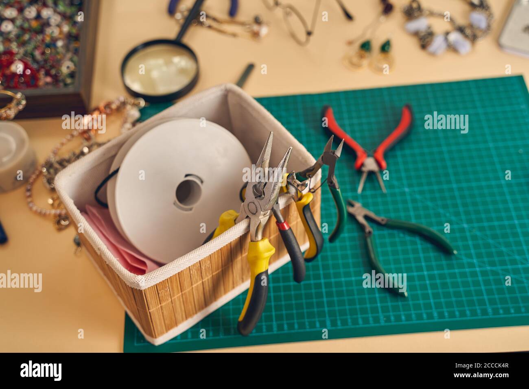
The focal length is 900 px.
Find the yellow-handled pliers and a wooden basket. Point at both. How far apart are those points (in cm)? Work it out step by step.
Yellow-handled pliers: at (259, 219), depth: about 76.1 cm
Wooden basket: at (207, 262), depth: about 77.6 cm
Difference in the image plane: about 5.8 cm
Depth difference = 77.6 - 76.1 = 1.5 cm
Total distance = sqrt(difference in the image plane^2 + depth difference^2) = sqrt(5.8^2 + 1.5^2) = 6.0 cm
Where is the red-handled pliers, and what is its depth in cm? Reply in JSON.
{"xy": [379, 151], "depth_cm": 94.1}
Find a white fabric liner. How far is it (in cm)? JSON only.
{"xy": [197, 107], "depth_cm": 86.2}
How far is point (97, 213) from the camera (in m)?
0.829
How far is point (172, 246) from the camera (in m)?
0.828
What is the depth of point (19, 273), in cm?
88.8
